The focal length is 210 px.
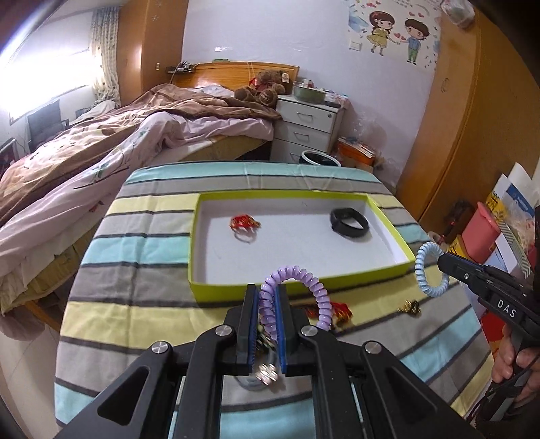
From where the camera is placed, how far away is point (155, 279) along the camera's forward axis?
201 millimetres

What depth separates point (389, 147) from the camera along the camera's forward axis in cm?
136.2

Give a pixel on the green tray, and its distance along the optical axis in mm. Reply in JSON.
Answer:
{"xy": [394, 233], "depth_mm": 271}

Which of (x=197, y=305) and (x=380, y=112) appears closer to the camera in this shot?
(x=197, y=305)

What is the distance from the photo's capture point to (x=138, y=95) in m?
1.51

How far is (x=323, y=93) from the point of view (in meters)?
1.03

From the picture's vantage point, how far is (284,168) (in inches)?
16.75

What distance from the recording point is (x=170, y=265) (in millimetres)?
219

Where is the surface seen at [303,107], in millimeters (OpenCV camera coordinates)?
(217, -794, 1086)

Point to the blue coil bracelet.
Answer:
(422, 266)

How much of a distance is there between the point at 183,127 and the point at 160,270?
2.582ft

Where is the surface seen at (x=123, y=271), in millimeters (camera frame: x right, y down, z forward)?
(-168, 40, 196)

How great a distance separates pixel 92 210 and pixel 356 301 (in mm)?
704

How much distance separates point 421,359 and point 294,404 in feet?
0.52

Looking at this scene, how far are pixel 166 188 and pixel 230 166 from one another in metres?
0.14

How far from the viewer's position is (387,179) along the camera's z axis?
1.51 metres

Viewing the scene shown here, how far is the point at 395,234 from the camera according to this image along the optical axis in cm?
27.0

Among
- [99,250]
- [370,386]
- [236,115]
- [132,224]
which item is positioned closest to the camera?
[370,386]

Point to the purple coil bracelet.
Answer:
(314, 288)

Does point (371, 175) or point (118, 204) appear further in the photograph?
point (371, 175)
